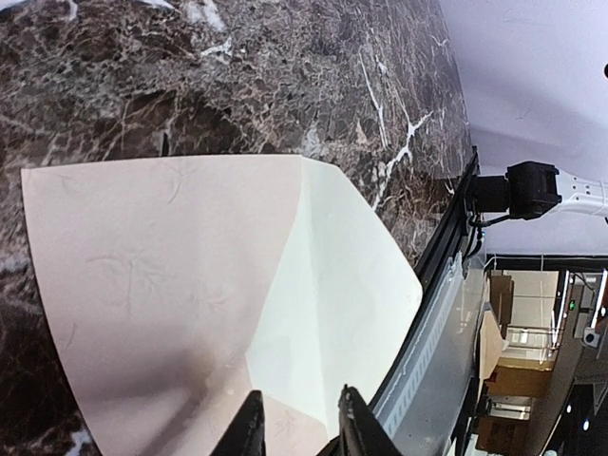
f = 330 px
I want to know how far pixel (467, 401) is from the camera. (Unit: centimetres) No need to be exact. 63
Guess how far pixel (74, 351) is from the lens. (Unit: centimetres) No need to be exact. 7
Find the distance between pixel (408, 193) and the camera. (Unit: centimetres) No need to be exact. 26
Distance of pixel (78, 65) from camera < 3.5 cm? No.
